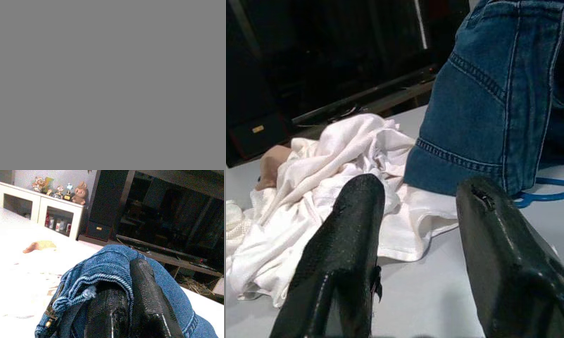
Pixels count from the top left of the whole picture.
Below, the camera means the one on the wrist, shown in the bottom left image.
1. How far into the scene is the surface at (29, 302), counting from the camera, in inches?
about 10.6 inches
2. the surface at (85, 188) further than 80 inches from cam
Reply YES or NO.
NO
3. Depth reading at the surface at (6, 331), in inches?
about 8.6 inches
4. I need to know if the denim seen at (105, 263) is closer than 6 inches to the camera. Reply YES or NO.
YES
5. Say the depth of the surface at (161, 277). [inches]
about 4.3 inches
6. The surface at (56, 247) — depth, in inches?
about 18.0 inches
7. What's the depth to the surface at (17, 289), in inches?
about 11.0 inches
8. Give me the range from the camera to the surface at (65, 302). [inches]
about 2.7 inches
